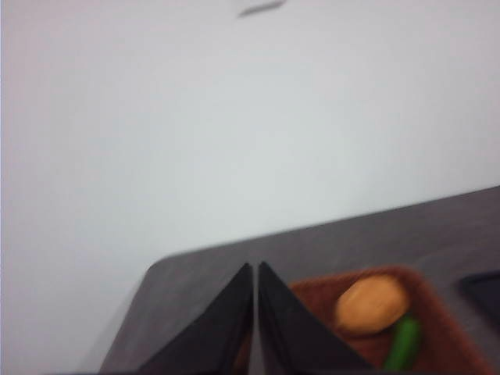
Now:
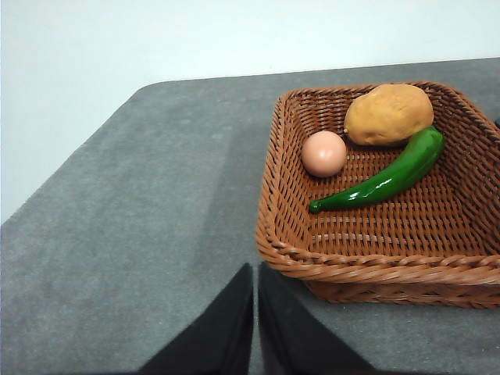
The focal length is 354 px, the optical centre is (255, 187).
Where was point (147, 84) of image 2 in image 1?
[153, 263]
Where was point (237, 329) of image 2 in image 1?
on the gripper
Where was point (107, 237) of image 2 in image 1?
out of view
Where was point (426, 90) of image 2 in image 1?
[397, 276]
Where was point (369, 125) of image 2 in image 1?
[358, 321]
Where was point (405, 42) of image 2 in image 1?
[369, 196]
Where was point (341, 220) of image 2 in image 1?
out of view
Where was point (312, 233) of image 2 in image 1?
out of view
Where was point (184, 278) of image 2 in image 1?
out of view
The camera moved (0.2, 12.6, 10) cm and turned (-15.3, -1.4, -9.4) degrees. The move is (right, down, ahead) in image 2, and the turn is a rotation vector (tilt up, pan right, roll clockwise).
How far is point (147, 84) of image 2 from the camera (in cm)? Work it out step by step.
Match in image 1: (153, 263)
Lens distortion: small
Corrected for the turn = (153, 263) rotated by (15.3, 1.4, 9.4) degrees = (161, 151)
Disparity in y = 151 − 84 = 67 px
Pixels from centre = 151 − 187 = -36 px
Depth = (focal length × move down − pixels from centre × move ahead) ÷ disparity = (354 × 12.6 − (-36) × 10) ÷ 67 = (4460.4 − (-360)) ÷ 67 = 4820.4 ÷ 67 = 71.9 cm
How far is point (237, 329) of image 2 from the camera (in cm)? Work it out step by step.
Match in image 1: it moves with the camera, so can't triangulate
Depth ≈ 8.6 cm
